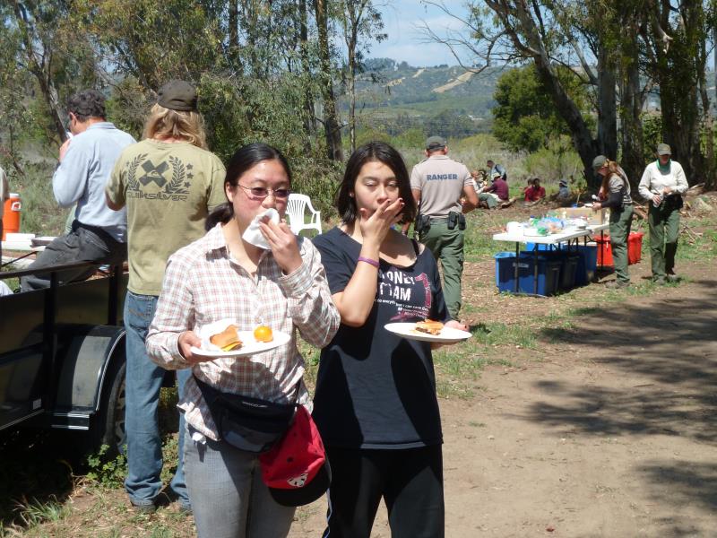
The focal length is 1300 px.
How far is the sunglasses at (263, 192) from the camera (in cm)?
338.0
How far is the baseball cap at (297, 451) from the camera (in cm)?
327.0
